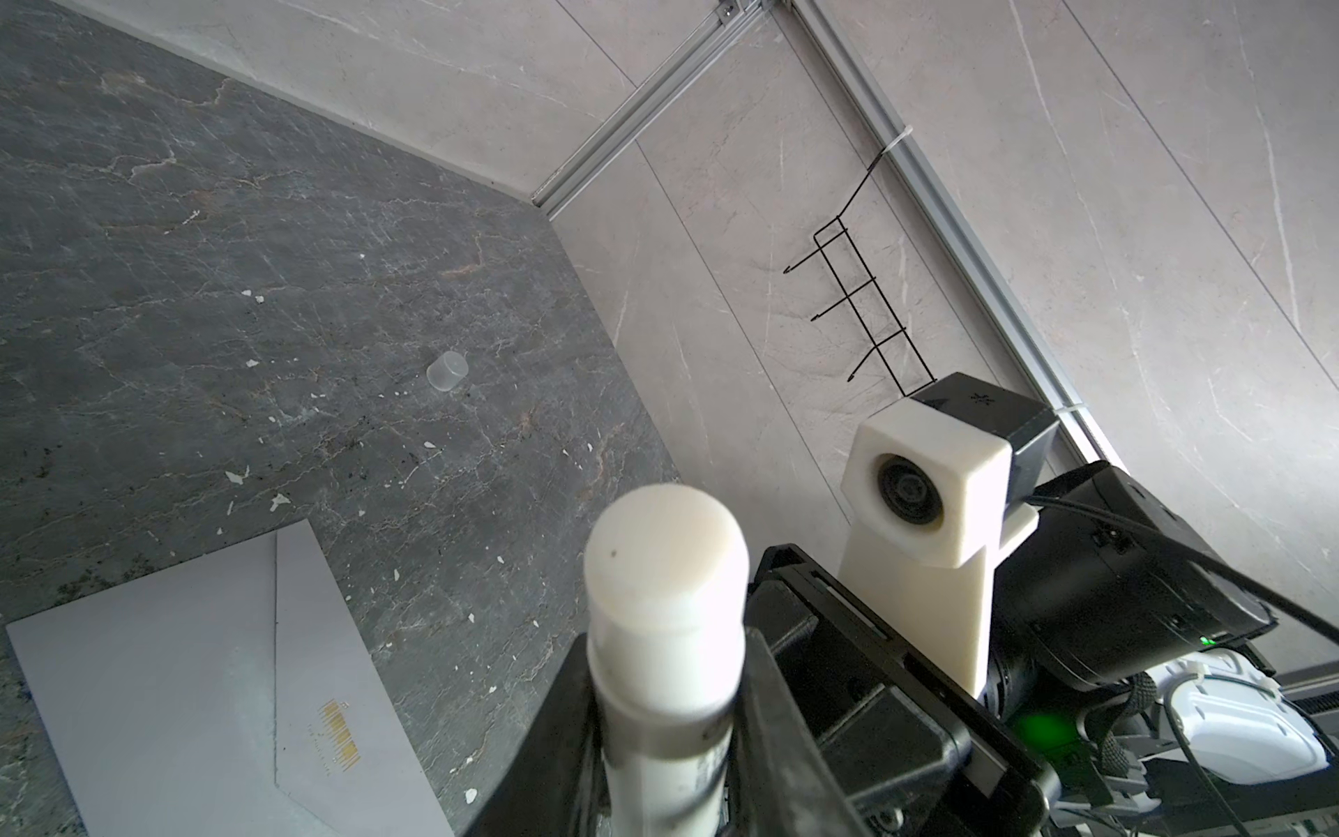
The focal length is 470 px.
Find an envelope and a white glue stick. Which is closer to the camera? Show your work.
Envelope: pixel (216, 707), depth ~ 21.8 cm
White glue stick: pixel (667, 553), depth ~ 6.1 cm
Comparison: 6.1 < 21.8
Closer to the camera: white glue stick
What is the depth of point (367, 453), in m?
0.336
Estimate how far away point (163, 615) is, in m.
0.219
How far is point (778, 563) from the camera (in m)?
0.186
